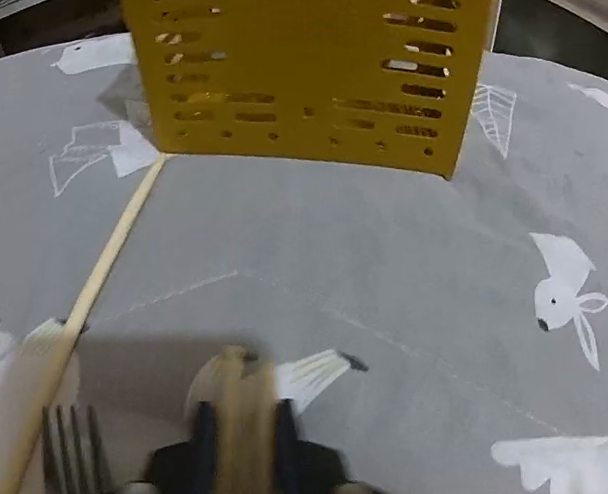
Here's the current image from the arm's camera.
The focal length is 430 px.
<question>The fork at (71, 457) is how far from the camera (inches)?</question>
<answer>4.2 inches.</answer>
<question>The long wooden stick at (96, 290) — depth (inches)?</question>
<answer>5.8 inches.</answer>
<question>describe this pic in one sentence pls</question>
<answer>A wrist or gripper camera looks down at a grey printed tablecloth with a yellow slotted basket at the top, a long thin wooden stick on the left, and a fork near the blurry gripper at the bottom.</answer>
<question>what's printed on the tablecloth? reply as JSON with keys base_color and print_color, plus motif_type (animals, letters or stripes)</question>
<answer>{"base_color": "grey", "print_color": "white", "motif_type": "animals"}</answer>
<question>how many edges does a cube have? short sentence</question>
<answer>A cube has 12 edges.</answer>
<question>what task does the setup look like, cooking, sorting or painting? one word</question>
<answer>Sorting</answer>
